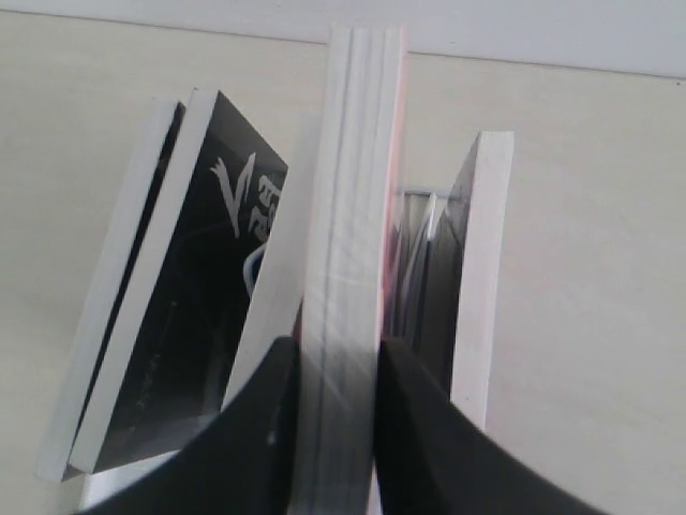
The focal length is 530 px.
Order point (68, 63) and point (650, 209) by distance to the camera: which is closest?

point (650, 209)

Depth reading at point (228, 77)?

44.4cm

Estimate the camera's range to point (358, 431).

7.9cm

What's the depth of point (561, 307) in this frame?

36.3cm

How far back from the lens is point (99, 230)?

43.4cm

